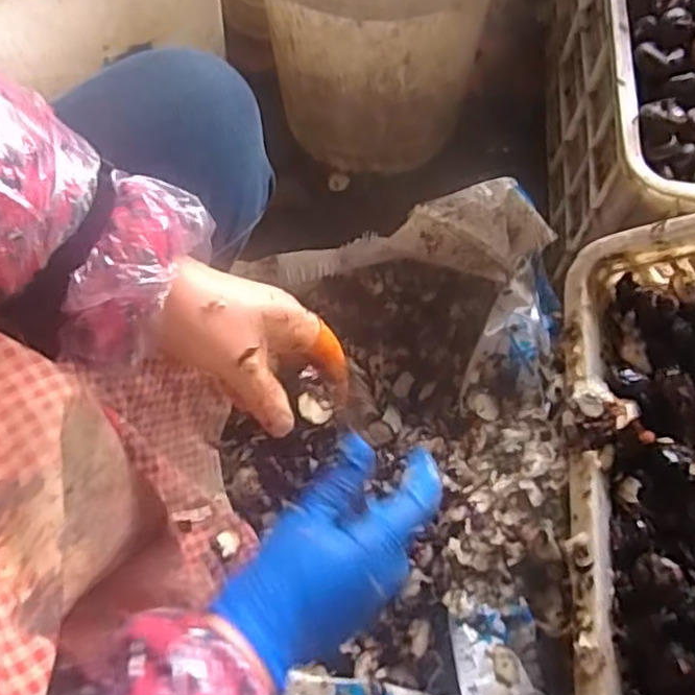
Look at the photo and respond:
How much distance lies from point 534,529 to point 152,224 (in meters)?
0.432

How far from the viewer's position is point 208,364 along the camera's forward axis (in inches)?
15.39

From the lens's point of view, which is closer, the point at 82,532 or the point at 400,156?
the point at 82,532

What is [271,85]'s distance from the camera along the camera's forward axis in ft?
3.520

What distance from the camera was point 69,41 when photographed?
2.045 ft

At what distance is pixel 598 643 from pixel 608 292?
0.837ft

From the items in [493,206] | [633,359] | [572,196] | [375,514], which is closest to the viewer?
[375,514]

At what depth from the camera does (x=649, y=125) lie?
0.632 meters

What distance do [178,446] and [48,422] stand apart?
0.888 feet

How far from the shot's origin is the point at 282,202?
0.961 metres

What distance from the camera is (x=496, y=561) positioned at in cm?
62.5

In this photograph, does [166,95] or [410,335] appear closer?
[166,95]

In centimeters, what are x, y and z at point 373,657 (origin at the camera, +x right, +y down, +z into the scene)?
(2.5, 28.7, 70.5)

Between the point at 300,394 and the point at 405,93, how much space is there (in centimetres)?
52.7

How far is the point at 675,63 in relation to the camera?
65.1 cm

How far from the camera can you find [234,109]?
501 millimetres

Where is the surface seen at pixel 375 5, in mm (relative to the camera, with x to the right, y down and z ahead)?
(28, -352, 677)

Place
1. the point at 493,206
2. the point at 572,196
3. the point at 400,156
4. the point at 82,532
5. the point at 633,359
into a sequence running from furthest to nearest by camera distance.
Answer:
the point at 400,156 > the point at 572,196 > the point at 493,206 > the point at 633,359 > the point at 82,532

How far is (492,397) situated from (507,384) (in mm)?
20

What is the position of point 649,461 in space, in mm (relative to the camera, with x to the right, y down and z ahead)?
(210, 76, 496)

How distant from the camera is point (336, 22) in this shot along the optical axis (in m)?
0.713

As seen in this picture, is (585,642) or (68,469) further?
(585,642)

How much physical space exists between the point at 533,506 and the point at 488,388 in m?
0.132
